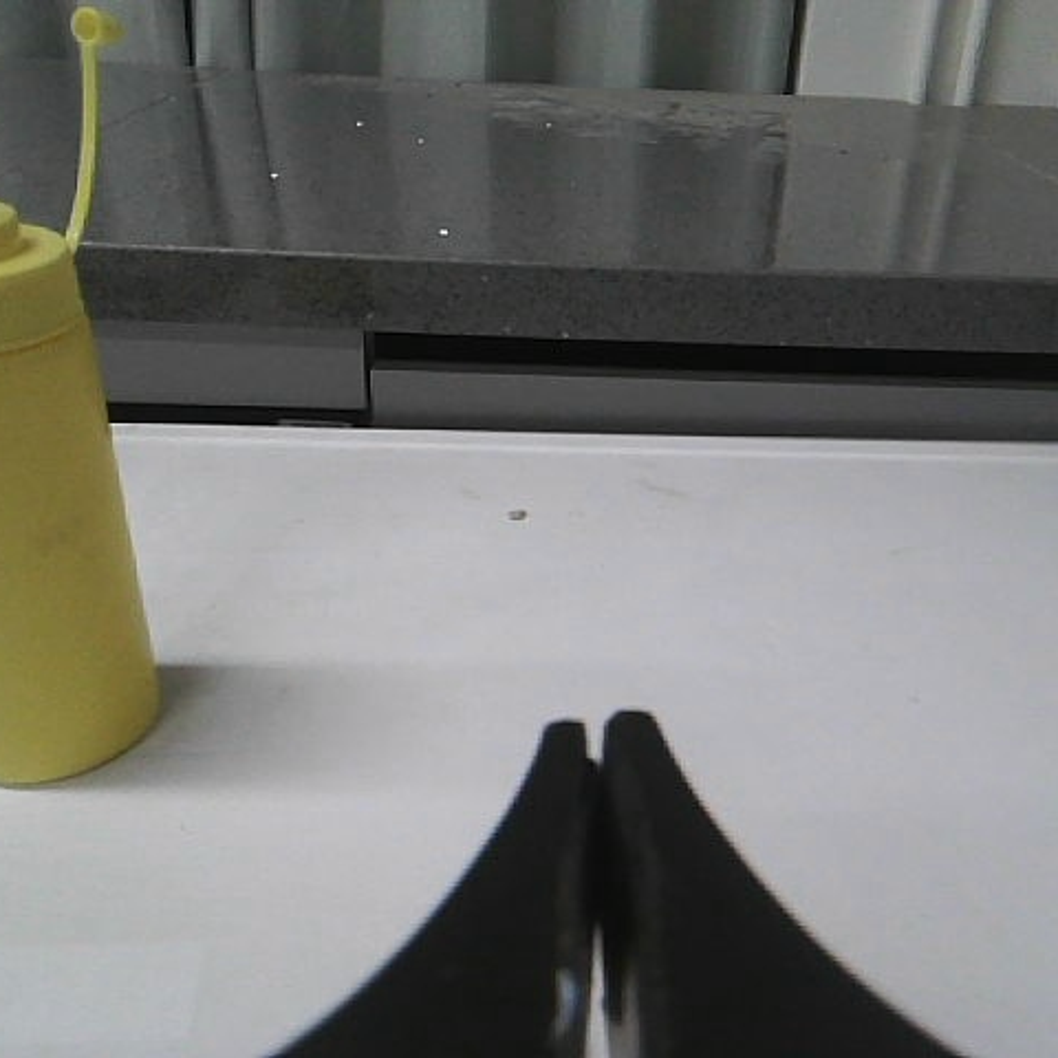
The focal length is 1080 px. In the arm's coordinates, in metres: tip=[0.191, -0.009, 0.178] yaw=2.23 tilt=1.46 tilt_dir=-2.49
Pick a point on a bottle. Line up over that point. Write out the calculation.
Bottle: at (18, 578)
Spot straight below the gripper: below the picture
Offset right in the picture ≈ -0.166 m
Offset up in the picture ≈ 0.177 m
Picture right, in the arm's axes = (cos(yaw), sin(yaw)) = (cos(2.23), sin(2.23)) = (-0.612, 0.790)
Picture up, in the arm's axes = (-sin(yaw), cos(yaw)) = (-0.790, -0.612)
Move = offset right × picture right + offset up × picture up = -0.166 × (-0.612, 0.790) + 0.177 × (-0.790, -0.612) = (-0.038, -0.239) m
Target = tip + move = (0.191, -0.009) + (-0.038, -0.239) = (0.153, -0.248) m
Length of the move = √((-0.038)² + (-0.239)²) = 0.242 m
Lined up already (within 0.02 m)? 0.242 ≥ 0.02, so no
